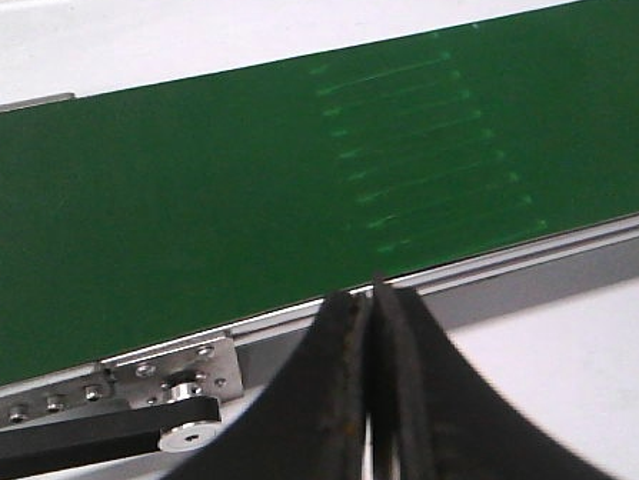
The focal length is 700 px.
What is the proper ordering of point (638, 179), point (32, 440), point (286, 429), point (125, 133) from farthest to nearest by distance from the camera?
point (125, 133) > point (638, 179) > point (32, 440) > point (286, 429)

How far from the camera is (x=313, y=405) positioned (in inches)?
3.26

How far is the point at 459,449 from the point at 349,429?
0.01 metres

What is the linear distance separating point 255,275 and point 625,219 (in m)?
0.17

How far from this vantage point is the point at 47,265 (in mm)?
320

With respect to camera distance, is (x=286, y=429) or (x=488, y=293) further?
(x=488, y=293)

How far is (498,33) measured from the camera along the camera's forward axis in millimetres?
391

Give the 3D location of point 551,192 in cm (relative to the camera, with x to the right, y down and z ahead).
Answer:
(11.2, -2.3, 33.1)

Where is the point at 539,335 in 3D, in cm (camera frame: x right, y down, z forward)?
(11.6, 5.0, 36.8)

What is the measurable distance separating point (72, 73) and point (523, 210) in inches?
12.49

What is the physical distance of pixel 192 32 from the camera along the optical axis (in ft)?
1.63

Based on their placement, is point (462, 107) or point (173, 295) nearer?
point (173, 295)

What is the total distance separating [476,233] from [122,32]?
1.018 feet

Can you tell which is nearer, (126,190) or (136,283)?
(136,283)

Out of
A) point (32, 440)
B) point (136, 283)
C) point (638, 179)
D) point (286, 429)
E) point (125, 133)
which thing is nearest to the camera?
point (286, 429)

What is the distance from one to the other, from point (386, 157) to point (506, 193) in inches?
2.41

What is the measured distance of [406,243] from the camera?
0.32 m

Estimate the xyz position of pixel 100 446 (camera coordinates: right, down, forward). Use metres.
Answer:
(-0.087, 0.082, 0.300)

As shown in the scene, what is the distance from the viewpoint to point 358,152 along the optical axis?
34.9 cm

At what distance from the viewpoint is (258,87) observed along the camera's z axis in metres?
0.37

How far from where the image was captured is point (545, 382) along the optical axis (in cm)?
35.5

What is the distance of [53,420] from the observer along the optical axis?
12.02 inches

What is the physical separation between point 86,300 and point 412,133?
0.17m
